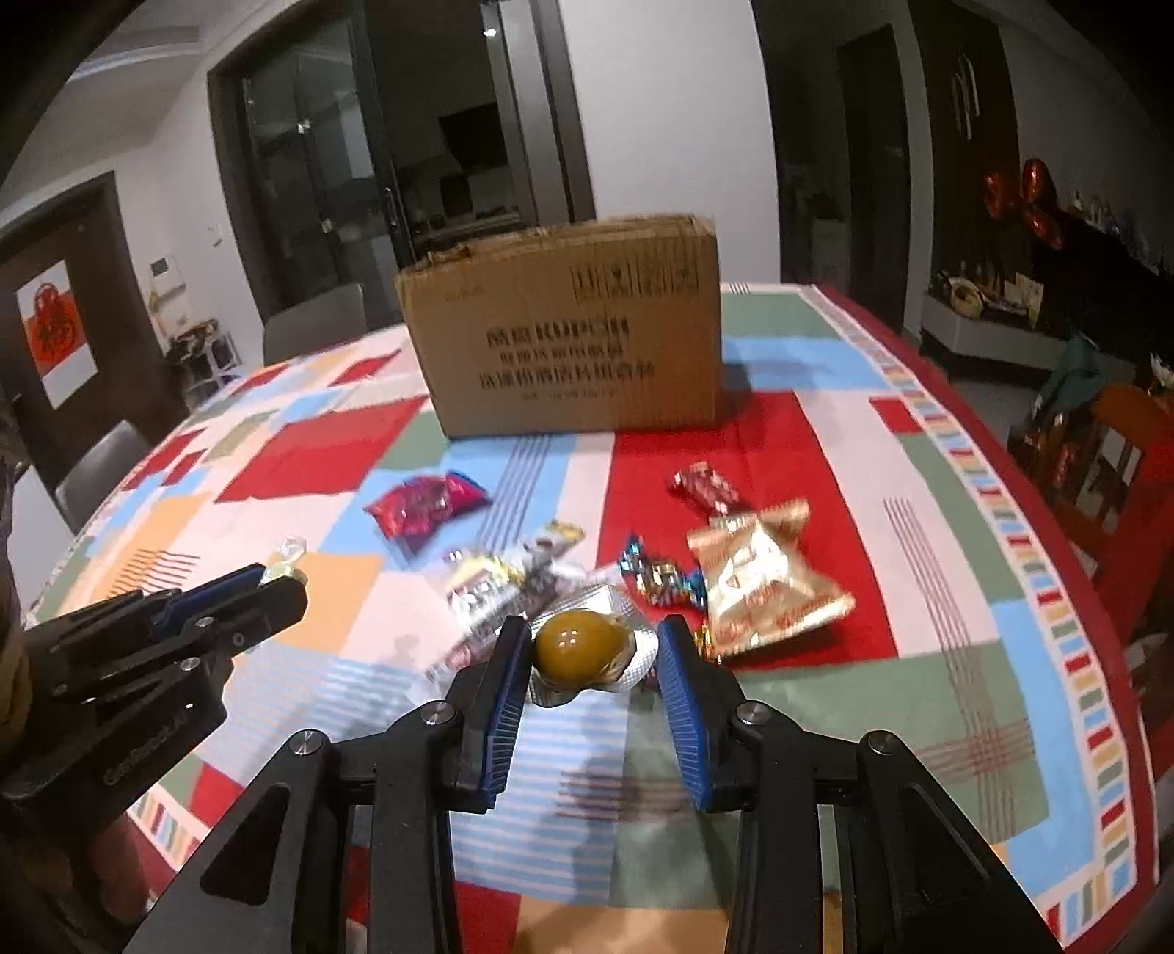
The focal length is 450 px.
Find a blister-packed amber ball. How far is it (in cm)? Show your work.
Pixel: (577, 643)
Opposite edges: (539, 631), (612, 665)
Size in the image = sqrt((612 - 539)^2 + (665 - 631)^2) = 81 px
Actual size: about 2.1 cm
Depth = focal length * actual size / size in the image = 450 * 2.1 / 81 = 11.7 cm
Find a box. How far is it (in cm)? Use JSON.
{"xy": [593, 326], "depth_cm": 29.2}
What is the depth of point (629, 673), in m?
0.12
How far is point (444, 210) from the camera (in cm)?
320.2
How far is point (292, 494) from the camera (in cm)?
36.8
